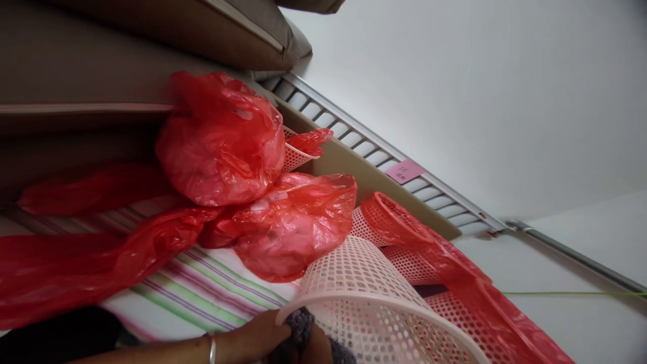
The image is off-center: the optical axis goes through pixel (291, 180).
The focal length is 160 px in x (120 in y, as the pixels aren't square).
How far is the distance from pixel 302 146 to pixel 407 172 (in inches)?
28.38

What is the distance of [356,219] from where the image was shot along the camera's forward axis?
27.57 inches

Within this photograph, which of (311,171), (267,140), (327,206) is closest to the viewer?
(267,140)

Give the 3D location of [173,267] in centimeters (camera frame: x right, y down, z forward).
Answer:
(-22.0, 21.5, 29.6)

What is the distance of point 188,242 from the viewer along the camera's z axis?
0.835ft

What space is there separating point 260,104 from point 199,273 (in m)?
0.41

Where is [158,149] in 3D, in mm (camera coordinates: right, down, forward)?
(-241, -74, 288)

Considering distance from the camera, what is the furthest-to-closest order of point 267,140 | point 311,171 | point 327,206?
point 311,171 → point 327,206 → point 267,140

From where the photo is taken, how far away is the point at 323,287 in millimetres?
263

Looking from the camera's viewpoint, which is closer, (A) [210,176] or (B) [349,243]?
(A) [210,176]

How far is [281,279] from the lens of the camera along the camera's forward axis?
395 mm

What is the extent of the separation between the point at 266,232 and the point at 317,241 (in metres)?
0.12

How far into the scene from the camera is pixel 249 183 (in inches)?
11.93

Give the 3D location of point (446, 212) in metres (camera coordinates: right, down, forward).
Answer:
(1.010, 0.277, 1.030)

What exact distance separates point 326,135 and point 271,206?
0.34 m

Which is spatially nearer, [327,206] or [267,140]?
[267,140]

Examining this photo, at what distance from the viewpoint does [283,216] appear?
36.4cm

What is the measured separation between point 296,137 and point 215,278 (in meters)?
0.53

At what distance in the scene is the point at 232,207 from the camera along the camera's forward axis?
36.2 cm

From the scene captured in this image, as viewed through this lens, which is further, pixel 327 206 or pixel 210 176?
pixel 327 206

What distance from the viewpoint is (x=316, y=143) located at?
511 millimetres

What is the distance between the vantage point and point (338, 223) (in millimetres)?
383

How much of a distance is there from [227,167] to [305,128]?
56.8 centimetres
